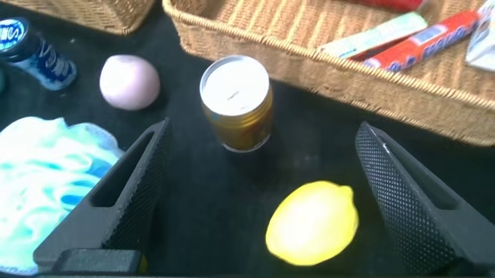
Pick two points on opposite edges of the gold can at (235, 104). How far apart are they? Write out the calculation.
Physical span ≈ 6.0 cm
Endpoints: (204, 111), (272, 96)
Apparent span = sqrt((272 - 204)^2 + (111 - 96)^2) = 70 px
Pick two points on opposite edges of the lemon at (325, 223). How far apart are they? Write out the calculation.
Physical span ≈ 7.3 cm
Endpoints: (269, 223), (357, 223)
Apparent span = 357 - 269 = 88 px
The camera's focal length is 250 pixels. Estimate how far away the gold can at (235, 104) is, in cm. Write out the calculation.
Distance = focal length * physical span / apparent span = 250 * 6.0 / 70 = 21.4 cm
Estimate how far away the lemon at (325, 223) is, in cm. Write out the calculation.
Distance = focal length * physical span / apparent span = 250 * 7.3 / 88 = 20.7 cm
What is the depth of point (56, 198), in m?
0.189
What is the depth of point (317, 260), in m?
0.204
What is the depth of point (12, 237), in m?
0.184
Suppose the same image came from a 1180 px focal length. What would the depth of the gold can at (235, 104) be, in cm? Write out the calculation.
Distance = focal length * physical span / apparent span = 1180 * 6.0 / 70 = 101.1 cm
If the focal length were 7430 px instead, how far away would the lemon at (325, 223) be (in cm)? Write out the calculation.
Distance = focal length * physical span / apparent span = 7430 * 7.3 / 88 = 616.4 cm
